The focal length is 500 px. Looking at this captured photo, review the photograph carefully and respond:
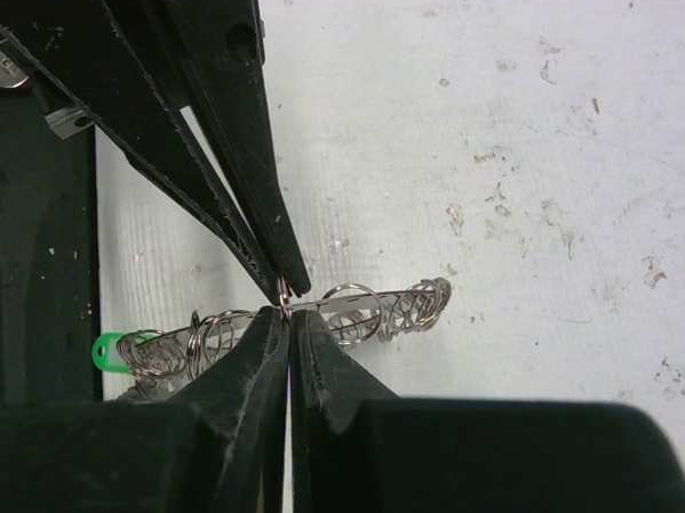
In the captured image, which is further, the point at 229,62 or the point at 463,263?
the point at 463,263

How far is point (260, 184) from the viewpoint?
13.4 cm

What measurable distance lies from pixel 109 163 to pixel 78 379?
0.443 feet

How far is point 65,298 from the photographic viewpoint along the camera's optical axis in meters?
0.281

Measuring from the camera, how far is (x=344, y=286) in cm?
29.8

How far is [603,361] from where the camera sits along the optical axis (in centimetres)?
31.7

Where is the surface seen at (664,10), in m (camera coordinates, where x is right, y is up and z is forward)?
(0.244, 0.187, 0.399)

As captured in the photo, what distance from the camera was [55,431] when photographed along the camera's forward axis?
3.1 cm

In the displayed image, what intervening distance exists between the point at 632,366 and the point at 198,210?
11.69 inches

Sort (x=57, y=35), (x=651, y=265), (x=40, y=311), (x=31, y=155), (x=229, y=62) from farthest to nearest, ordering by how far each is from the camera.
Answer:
(x=651, y=265) > (x=31, y=155) > (x=40, y=311) > (x=229, y=62) > (x=57, y=35)

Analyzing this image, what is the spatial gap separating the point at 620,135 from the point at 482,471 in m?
0.392

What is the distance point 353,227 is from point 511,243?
4.04 inches

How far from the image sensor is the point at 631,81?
1.237 feet

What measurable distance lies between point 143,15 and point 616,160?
0.344 metres

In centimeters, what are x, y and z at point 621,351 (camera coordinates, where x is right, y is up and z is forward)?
(17.2, -5.9, 32.1)

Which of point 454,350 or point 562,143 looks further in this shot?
point 562,143

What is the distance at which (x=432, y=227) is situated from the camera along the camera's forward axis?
325mm

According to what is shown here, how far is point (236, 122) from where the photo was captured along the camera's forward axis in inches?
4.83

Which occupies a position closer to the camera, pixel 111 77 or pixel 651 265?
pixel 111 77

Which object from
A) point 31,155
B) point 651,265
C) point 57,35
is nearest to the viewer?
point 57,35

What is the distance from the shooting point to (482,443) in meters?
0.033

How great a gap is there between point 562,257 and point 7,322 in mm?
344

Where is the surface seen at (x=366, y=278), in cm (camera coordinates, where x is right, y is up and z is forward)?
(1.4, -1.3, 31.0)
